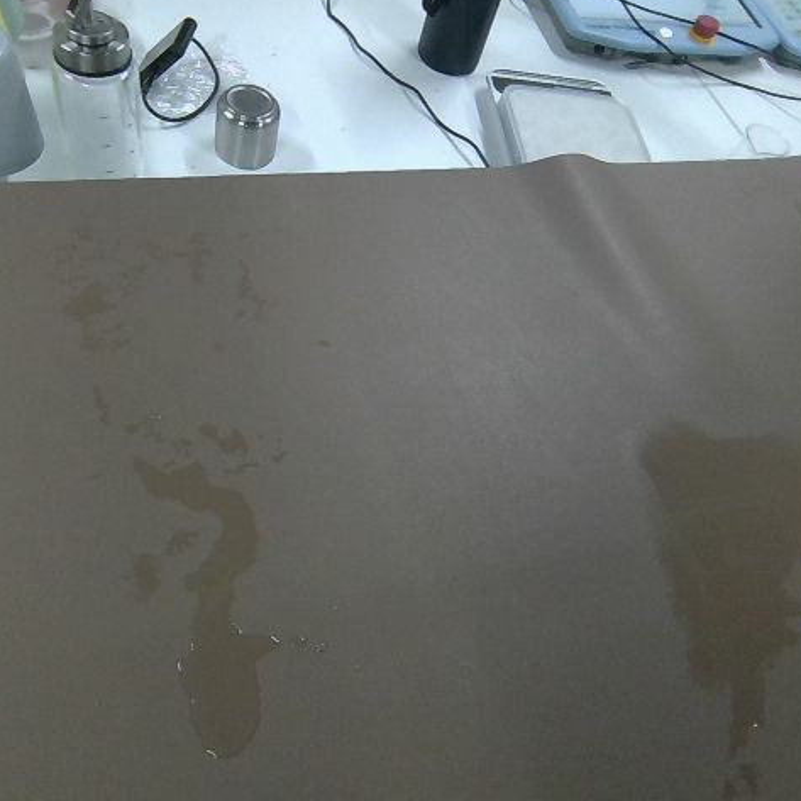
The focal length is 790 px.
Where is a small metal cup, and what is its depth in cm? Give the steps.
Location: (248, 110)
Endpoints: (215, 127), (278, 127)
Apparent size = 278 - 215 = 63 px
Physical size ≈ 5.6 cm
Depth = focal length × physical size / apparent size = 790 × 5.6 / 63 = 70.2 cm
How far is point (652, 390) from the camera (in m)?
0.535
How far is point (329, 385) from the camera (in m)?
0.488
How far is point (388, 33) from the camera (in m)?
0.889
